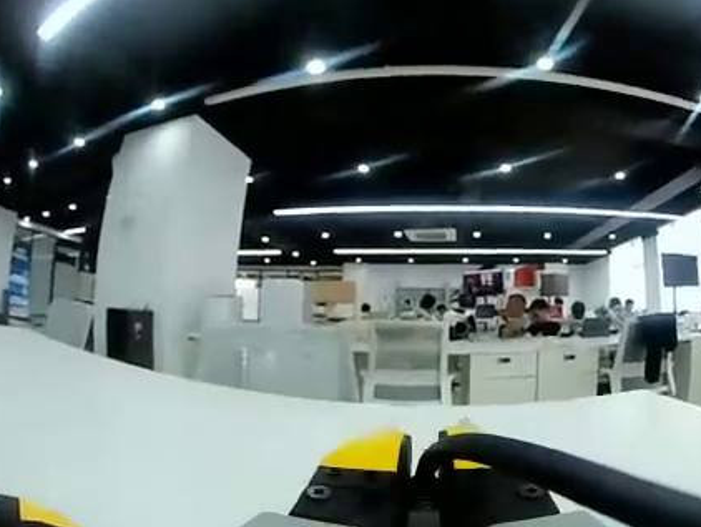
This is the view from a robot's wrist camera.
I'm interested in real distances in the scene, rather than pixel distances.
Prompt: what is distance between pixel (279, 306) and pixel (700, 165)
Response: Around 17.1 feet

Prompt: which one closer to camera, pixel (122, 293) or pixel (575, 52)?
Response: Pixel (575, 52)

Prompt: Along the viewing direction, how far away is pixel (472, 90)?
Response: Around 9.2 feet

Prompt: Where along the depth axis is pixel (597, 140), counting from the camera?
Response: Around 10.0 feet

Prompt: Hey, which is nearer the camera, pixel (279, 306) or pixel (700, 165)?
Response: Pixel (279, 306)

Prompt: How far does the camera sit from pixel (266, 286)?
Response: Around 7.5 feet

Prompt: Between pixel (575, 52) and pixel (122, 293), how far is it?
Response: Around 13.6 feet

Prompt: Please give distance of pixel (597, 140) from pixel (266, 286).
Response: Around 12.1 feet

